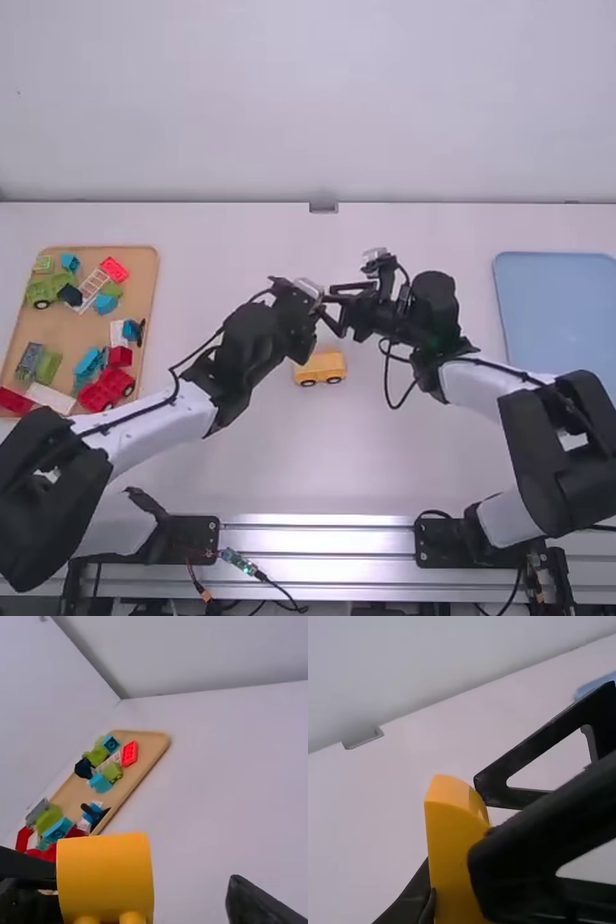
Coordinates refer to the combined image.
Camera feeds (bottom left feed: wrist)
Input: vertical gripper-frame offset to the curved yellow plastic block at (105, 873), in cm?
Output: Nudge it 0.8 centimeters up.
